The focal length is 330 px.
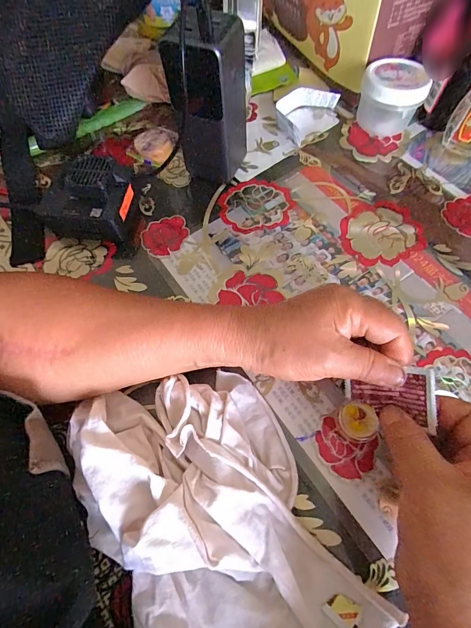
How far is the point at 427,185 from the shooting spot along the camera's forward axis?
0.344 metres

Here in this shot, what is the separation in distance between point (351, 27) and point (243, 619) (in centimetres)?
50.9

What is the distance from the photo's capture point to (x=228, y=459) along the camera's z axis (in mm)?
216

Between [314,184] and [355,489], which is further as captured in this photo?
[314,184]

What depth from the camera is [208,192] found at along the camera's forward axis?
0.355m

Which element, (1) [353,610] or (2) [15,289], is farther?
(2) [15,289]

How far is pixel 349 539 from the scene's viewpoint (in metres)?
0.217

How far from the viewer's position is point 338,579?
203mm

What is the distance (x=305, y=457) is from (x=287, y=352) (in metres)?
0.092

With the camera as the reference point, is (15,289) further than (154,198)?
No

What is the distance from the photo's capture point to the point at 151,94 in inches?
16.01

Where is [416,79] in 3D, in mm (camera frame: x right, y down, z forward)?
(182, -237, 336)

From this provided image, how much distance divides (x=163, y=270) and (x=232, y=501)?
0.671 feet

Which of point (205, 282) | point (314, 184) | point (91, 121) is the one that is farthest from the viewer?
point (91, 121)

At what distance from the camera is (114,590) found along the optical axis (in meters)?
0.212

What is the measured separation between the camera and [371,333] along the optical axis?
0.205 m

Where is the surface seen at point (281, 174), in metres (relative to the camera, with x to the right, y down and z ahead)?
(0.050, -0.151, 0.359)

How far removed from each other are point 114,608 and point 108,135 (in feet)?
1.492

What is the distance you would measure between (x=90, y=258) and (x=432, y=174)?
36.0cm

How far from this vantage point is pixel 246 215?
0.339 meters

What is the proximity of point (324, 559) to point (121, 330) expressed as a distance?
19.2 centimetres

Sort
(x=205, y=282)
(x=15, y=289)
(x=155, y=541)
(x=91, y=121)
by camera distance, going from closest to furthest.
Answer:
1. (x=155, y=541)
2. (x=15, y=289)
3. (x=205, y=282)
4. (x=91, y=121)

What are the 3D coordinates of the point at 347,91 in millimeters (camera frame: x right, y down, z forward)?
(129, -257, 384)
